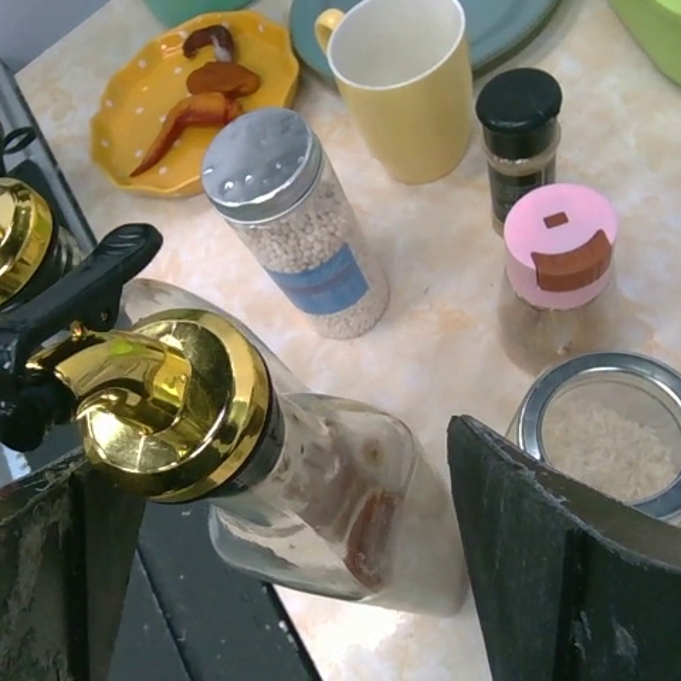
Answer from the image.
Between the gold cap near column 166, row 379 and the silver-lidded jar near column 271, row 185, which is tinier in actual size? The gold cap
Horizontally, relative to the gold cap near column 166, row 379, is the yellow mug left or right in the picture? Right
one word, left or right: which side of the yellow mug is the silver-lidded jar on in the picture? Left
Would carrying the silver-lidded jar to the gold cap near column 166, row 379 move it farther from the camera or closer to the camera? Closer
The gold cap near column 166, row 379 stays put while the yellow mug is moved to it. Is that move closer to the camera or farther from the camera? Closer
To get the gold cap near column 166, row 379 onto the silver-lidded jar, is the required image direction down or up? Up
Tell me if the silver-lidded jar is up or down from the yellow mug in this photo. Down
